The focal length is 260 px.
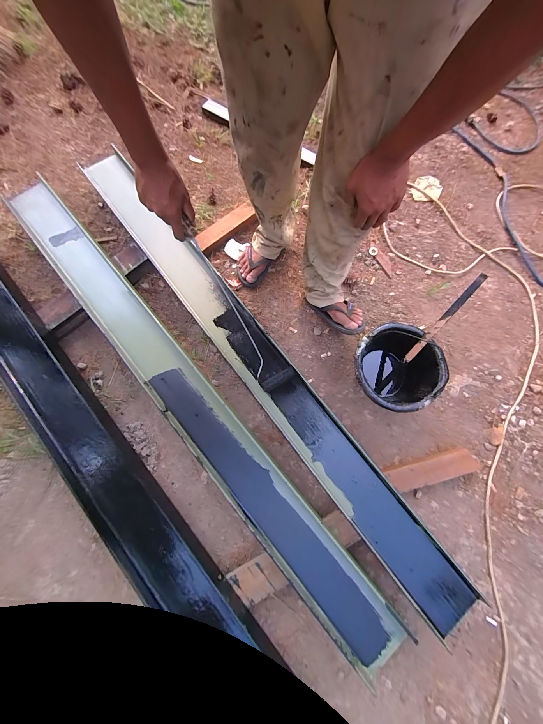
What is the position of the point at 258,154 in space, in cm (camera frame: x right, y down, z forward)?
(-2.6, -43.5, 52.9)

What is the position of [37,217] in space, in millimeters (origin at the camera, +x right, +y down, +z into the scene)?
(-799, -495, 869)

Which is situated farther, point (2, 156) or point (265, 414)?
point (2, 156)

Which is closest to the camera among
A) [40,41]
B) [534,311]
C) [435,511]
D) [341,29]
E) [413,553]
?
[341,29]

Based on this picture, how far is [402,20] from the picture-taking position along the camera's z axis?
320mm

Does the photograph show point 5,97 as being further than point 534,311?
Yes

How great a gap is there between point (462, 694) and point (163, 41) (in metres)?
2.729

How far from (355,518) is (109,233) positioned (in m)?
1.270

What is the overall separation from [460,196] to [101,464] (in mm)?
1610

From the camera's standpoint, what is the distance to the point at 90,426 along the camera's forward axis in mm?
791

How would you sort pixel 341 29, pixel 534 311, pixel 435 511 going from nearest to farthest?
pixel 341 29 < pixel 435 511 < pixel 534 311

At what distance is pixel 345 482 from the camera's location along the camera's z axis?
745 millimetres

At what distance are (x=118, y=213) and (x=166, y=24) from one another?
3.962 feet

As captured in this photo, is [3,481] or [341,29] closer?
[341,29]

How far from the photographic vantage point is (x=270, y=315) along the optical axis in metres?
0.916

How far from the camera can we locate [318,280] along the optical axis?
2.650 ft

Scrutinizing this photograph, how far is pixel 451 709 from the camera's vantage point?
75.6cm

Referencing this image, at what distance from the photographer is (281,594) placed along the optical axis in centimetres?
79.2

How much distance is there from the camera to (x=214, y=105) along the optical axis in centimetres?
111.1

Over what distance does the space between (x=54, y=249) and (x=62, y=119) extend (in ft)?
2.471

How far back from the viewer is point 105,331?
2.539 feet

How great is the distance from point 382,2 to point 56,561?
138.4cm

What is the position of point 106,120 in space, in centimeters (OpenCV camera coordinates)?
(-71.0, -104.6, 108.4)
